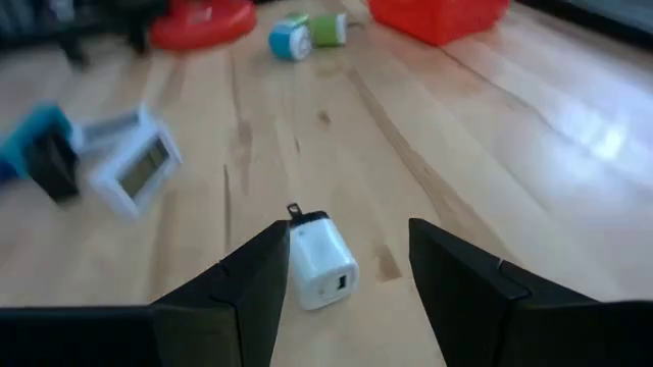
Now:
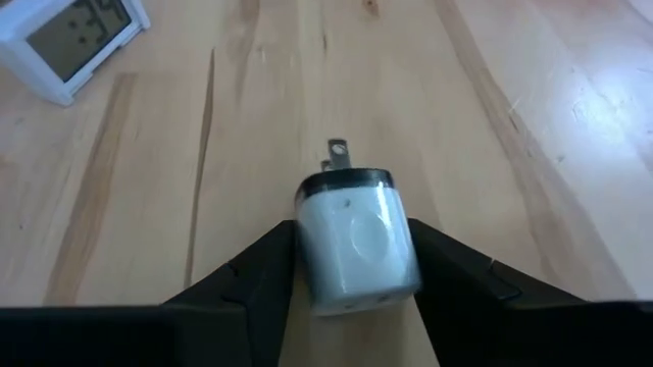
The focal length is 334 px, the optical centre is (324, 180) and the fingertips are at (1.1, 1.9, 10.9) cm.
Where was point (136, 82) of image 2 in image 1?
[177, 195]
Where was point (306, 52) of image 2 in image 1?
[286, 156]
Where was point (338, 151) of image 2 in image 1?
[294, 210]
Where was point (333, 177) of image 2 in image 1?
[294, 220]
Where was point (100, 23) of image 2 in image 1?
[154, 164]
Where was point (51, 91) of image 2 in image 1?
[129, 212]
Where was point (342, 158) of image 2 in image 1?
[297, 213]
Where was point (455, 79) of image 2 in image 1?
[385, 153]
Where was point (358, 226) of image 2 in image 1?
[309, 242]
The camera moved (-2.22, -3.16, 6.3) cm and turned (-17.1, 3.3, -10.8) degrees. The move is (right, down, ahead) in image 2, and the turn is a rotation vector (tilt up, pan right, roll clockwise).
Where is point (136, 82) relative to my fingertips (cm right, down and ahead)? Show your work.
In image 1: (177, 195)
Lens distortion: small, but the point shifts too little to triangulate reliably
Depth by eye ~ 15.2 cm
Right of the camera = (x - centre x) * depth / focal length = (136 - 324) * 15.2 / 334 = -8.6 cm
Down from the camera = (y - centre y) * depth / focal length = (82 - 180) * 15.2 / 334 = -4.5 cm
From the fingertips = (right, down, depth) - fingertips = (-8.6, -4.5, 15.2) - (1.1, 1.9, 10.9) = (-9.7, -6.4, 4.3) cm
Between the fingers? no
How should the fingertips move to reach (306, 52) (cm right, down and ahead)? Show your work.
In image 1: (286, 156)
Lens distortion: small
Corrected for the turn = (286, 156) rotated by (17.1, -3.3, 10.8) degrees = (278, 41)
Disparity in x = 278 - 306 = -28 px
Pixels from centre = 278 - 324 = -46 px
Depth = (focal length * move right - pixels from centre * move ahead) / disparity = (334 * (-2.22) - (-46) * 6.3) / (-28) = (-741.48 - (-289.8)) / (-28) = -451.68 / (-28) = 16.1 cm
Right of the camera = (x - centre x) * depth / focal length = (306 - 324) * 16.1 / 334 = -0.9 cm
Down from the camera = (y - centre y) * depth / focal length = (52 - 180) * 16.1 / 334 = -6.2 cm
From the fingertips = (right, down, depth) - fingertips = (-0.9, -6.2, 16.1) - (1.1, 1.9, 10.9) = (-2.0, -8.1, 5.2) cm
Between the fingers? no
